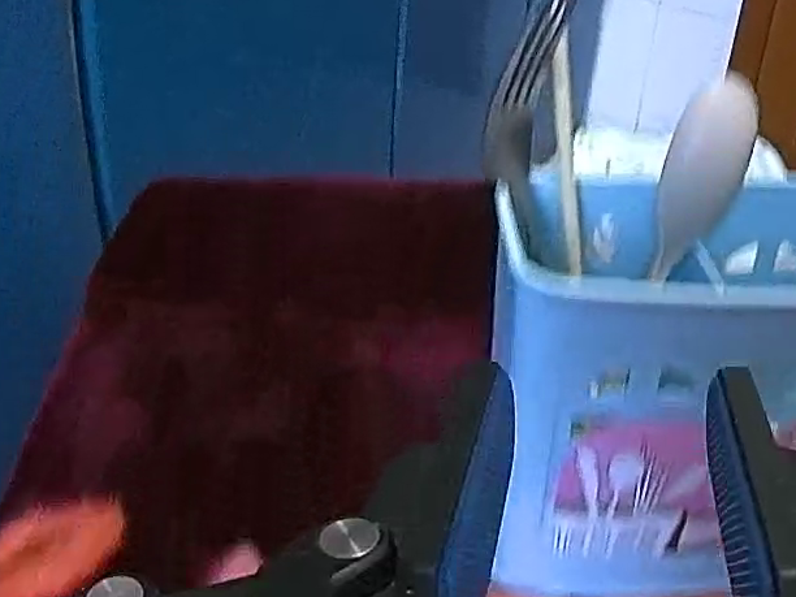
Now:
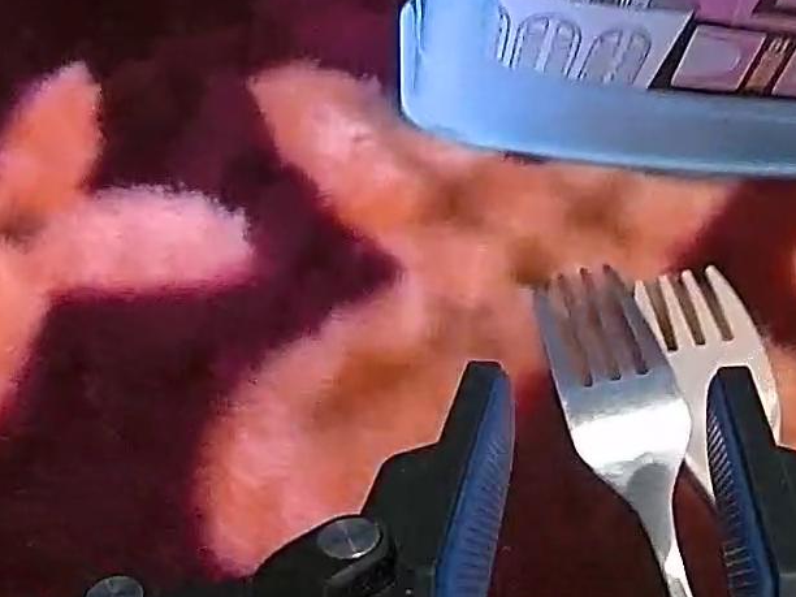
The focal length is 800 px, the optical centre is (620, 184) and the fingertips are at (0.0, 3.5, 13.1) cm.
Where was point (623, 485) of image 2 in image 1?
out of view
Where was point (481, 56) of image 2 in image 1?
[545, 548]
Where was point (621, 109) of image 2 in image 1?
[645, 567]
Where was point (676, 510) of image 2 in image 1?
out of view
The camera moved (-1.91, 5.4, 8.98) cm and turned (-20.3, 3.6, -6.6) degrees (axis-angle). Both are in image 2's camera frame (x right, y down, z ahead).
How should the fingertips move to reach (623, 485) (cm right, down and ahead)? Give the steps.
In image 1: out of view, so can't triangulate
Estimated depth ~ 14.6 cm
Right of the camera ~ 0.1 cm
Down from the camera ~ 5.8 cm
Offset = (right, down, depth) - fingertips = (0.1, 5.8, 14.6) - (0.0, 3.5, 13.1) = (0.1, 2.3, 1.5) cm
Would the fingertips close on that exact spot? no
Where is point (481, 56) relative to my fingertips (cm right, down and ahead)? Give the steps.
In image 1: (545, 548)
Lens distortion: too large to triangulate
Estimated depth ~ 18.1 cm
Right of the camera = (x - centre x) * depth / focal length = (481 - 620) * 18.1 / 800 = -3.1 cm
Down from the camera = (y - centre y) * depth / focal length = (56 - 184) * 18.1 / 800 = -2.9 cm
Offset = (right, down, depth) - fingertips = (-3.1, -2.9, 18.1) - (0.0, 3.5, 13.1) = (-3.1, -6.4, 5.0) cm
Would the fingertips close on that exact spot? no
